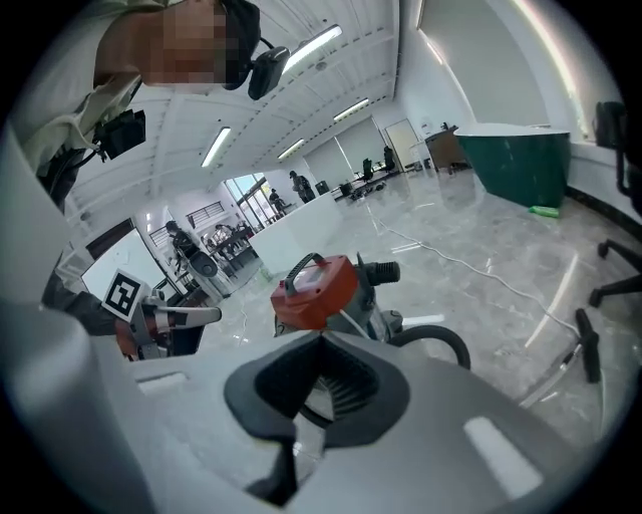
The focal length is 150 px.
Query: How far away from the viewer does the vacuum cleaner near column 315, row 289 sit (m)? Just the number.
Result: 0.313
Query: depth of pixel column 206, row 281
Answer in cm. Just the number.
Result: 203.7
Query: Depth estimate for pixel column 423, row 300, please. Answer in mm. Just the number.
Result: 609
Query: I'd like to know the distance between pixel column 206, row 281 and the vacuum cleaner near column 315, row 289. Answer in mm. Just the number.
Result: 2553
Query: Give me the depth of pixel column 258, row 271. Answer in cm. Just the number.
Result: 253.4
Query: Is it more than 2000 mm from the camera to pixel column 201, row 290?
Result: yes
